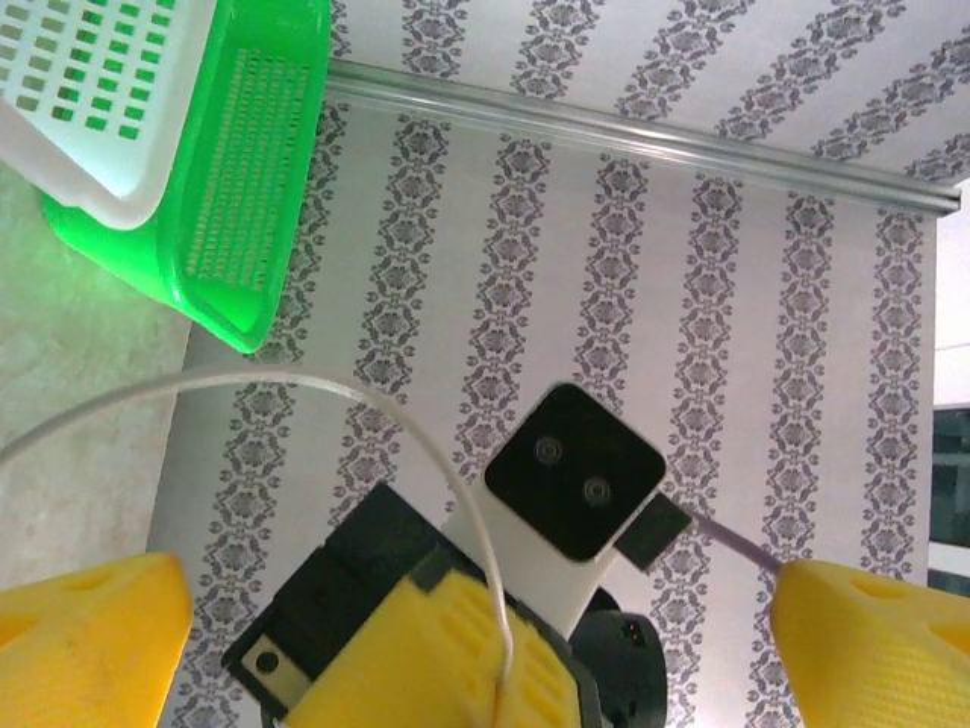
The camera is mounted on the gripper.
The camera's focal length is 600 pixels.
Q1. whats the distance to the white basket near (99, 75) from the gripper fingers
A. 2.8 inches
B. 12.3 inches
C. 5.8 inches
A1. B.

